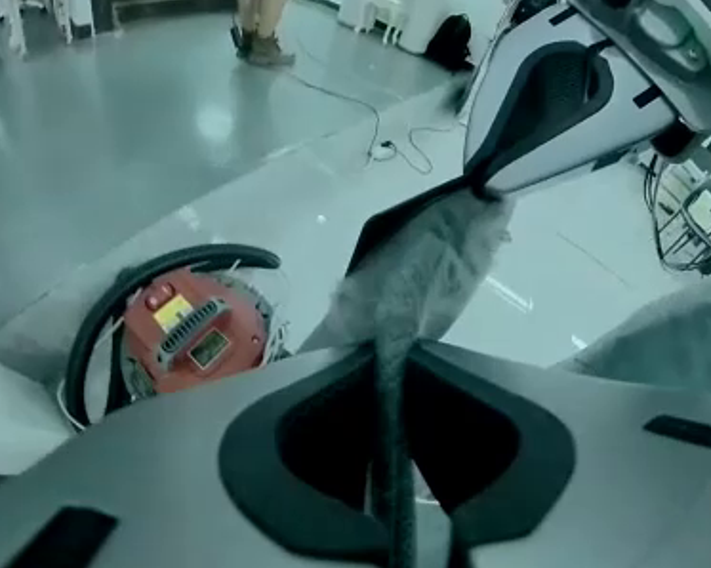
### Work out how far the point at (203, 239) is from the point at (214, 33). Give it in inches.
About 66.2 in, straight-line.

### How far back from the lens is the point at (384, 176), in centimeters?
About 152.7 cm from the camera.

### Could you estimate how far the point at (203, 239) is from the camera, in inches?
35.2 in.

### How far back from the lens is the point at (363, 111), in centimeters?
That's 129.3 cm.

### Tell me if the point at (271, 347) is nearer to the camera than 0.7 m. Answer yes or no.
yes

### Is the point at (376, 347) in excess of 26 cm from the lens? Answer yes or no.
no

